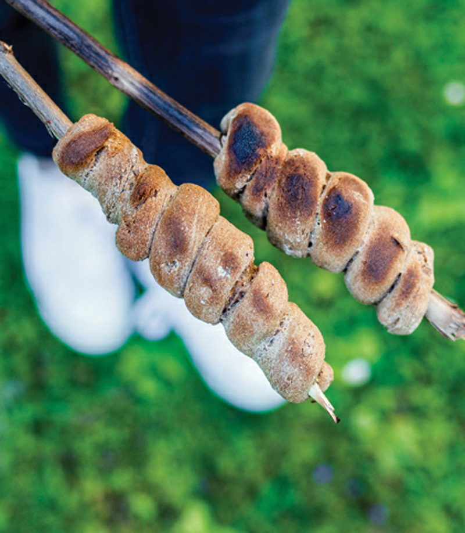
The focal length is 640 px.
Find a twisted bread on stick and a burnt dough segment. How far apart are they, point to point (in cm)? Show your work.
Twisted bread on stick: at (197, 256), depth: about 28.7 cm
Burnt dough segment: at (182, 236), depth: about 28.4 cm
Gap in the image plane: about 1.1 cm
Depth gap = 28.7 - 28.4 = 0.3 cm
Straight-line distance = sqrt(gap in the image plane^2 + depth gap^2) = sqrt(1.1^2 + 0.3^2) = 1.1 cm
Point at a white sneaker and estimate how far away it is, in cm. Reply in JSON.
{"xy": [72, 260], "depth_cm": 57.2}
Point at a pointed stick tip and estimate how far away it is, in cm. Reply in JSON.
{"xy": [322, 401], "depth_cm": 29.5}
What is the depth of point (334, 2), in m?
0.67
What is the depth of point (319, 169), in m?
0.30
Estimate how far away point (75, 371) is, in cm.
57.7
